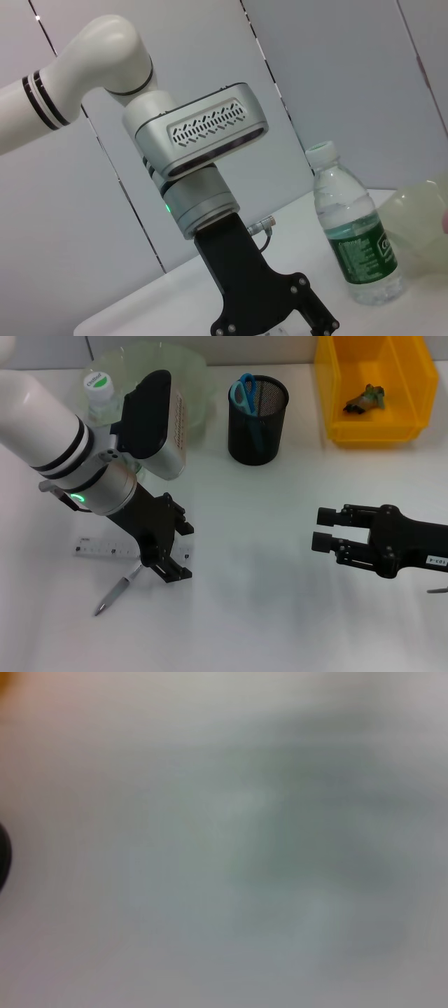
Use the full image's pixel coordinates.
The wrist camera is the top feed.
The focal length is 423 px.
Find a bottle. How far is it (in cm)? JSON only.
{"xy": [357, 241], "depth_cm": 43.5}
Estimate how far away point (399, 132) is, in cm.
69.2
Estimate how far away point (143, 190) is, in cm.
86.8
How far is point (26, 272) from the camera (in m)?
0.799
